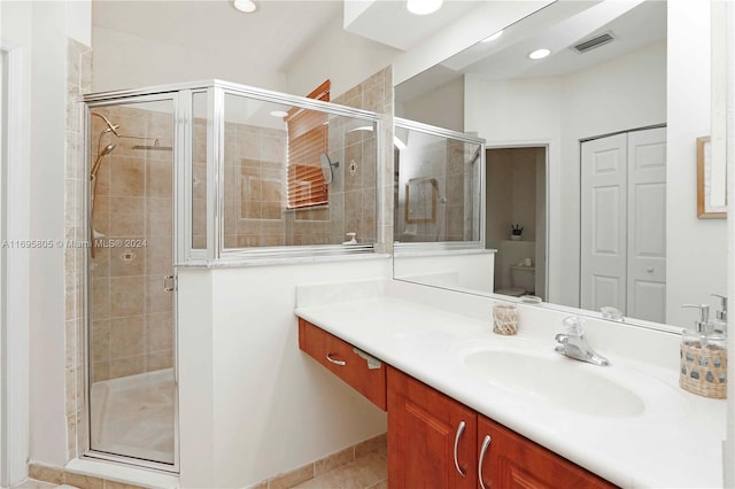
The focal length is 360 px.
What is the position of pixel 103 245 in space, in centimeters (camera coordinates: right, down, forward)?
(-137, 0, 188)

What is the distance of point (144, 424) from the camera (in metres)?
1.82

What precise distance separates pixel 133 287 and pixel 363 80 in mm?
1818

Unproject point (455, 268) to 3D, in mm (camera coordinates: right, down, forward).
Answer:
(393, 105, 1623)

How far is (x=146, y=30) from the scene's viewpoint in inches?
103

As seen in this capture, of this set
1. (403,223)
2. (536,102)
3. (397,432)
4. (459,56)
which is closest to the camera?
(397,432)

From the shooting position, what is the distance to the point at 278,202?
182cm

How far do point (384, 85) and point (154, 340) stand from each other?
1.94 metres

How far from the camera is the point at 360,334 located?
126 centimetres

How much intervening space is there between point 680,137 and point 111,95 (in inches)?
85.2

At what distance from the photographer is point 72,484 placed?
165 centimetres

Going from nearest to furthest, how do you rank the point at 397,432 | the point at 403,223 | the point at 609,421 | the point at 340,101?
the point at 609,421 → the point at 397,432 → the point at 403,223 → the point at 340,101

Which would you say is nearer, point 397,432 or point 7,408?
point 397,432

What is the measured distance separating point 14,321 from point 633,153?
2.50 m

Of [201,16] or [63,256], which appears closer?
[63,256]

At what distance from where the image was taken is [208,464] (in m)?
1.50

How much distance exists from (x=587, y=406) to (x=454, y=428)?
39cm

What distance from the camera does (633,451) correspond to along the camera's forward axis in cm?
59

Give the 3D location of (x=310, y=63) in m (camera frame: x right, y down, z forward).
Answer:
(-0.45, -1.42, 2.85)

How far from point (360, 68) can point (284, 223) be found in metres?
1.13

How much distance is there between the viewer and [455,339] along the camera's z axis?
1.22 metres

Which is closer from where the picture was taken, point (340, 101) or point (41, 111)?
point (41, 111)

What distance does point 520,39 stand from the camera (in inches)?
53.1
